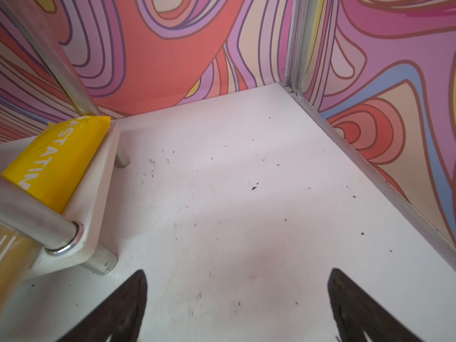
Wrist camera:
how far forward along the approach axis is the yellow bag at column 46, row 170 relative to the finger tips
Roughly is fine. approx. 109 mm
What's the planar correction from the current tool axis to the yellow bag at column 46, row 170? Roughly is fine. left: 182 mm and up: 3 mm
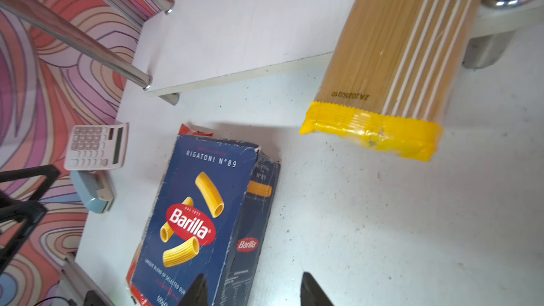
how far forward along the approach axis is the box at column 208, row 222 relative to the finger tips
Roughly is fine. approx. 117 mm
